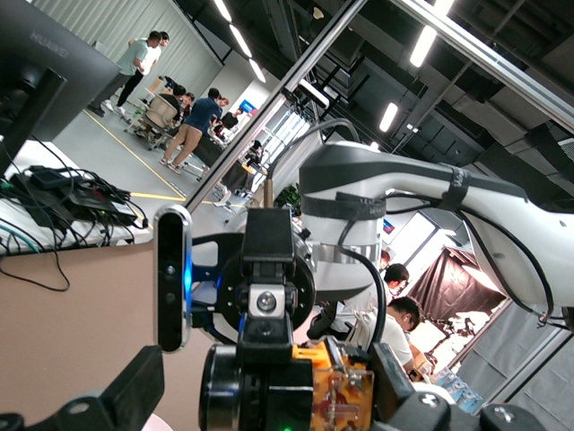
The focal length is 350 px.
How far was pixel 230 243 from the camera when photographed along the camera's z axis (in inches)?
10.02

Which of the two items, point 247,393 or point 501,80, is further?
point 501,80

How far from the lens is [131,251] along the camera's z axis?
106.5cm

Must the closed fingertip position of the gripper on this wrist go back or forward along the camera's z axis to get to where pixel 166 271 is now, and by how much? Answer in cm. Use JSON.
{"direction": "forward", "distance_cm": 4.3}

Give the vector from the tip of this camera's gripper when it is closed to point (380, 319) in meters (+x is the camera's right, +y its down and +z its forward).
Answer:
(0.073, 0.006, 0.075)

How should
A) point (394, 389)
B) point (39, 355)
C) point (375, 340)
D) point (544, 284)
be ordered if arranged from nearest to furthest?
point (394, 389) → point (375, 340) → point (544, 284) → point (39, 355)

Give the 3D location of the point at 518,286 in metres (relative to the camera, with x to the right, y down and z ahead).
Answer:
(0.276, 0.081, 0.415)

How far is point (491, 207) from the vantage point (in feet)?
1.290

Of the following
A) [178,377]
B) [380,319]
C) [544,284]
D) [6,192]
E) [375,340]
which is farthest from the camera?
[6,192]

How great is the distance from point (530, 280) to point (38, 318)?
780mm

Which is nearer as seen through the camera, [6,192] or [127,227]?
[6,192]

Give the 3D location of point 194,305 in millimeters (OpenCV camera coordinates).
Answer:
(-64, 57, 231)

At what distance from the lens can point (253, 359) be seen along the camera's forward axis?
131 mm

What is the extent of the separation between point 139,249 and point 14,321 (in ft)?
1.763

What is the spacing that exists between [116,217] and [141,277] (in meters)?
0.239

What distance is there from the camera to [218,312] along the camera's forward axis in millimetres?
231

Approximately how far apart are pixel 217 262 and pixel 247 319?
102 mm

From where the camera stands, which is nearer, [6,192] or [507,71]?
[6,192]

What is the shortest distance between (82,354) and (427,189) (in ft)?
2.118

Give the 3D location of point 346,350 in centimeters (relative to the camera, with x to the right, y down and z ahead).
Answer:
(2.5, 5.7, 15.1)

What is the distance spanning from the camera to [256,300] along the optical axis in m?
0.155

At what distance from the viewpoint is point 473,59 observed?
1.066 meters

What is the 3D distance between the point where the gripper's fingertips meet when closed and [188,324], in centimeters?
7.5

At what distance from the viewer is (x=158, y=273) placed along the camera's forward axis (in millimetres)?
208

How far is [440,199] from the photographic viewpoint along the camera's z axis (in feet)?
1.308

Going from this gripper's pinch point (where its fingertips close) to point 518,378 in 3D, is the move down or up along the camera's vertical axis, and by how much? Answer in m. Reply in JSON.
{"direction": "down", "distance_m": 0.428}

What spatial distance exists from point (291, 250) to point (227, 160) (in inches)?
41.08
